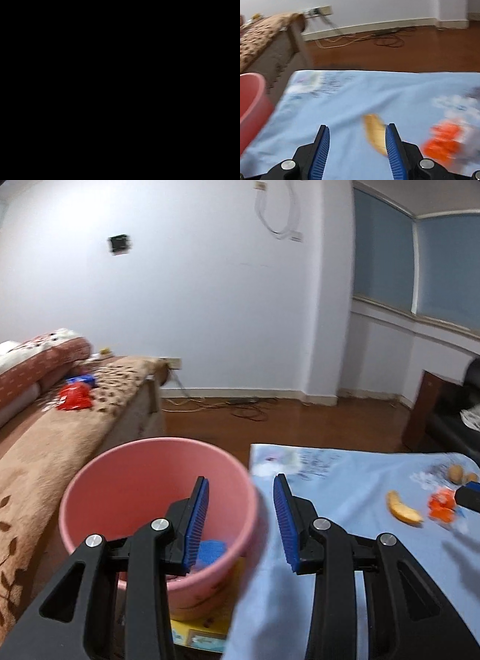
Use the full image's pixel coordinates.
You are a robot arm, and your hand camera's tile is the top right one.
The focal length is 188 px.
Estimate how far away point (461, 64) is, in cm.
112.8
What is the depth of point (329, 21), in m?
1.740
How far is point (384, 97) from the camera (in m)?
0.288
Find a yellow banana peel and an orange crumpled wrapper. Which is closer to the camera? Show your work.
Yellow banana peel: pixel (374, 130), depth ≈ 23.1 cm
Orange crumpled wrapper: pixel (444, 141), depth ≈ 17.1 cm
Compare the depths: 17.1 < 23.1
Closer: orange crumpled wrapper
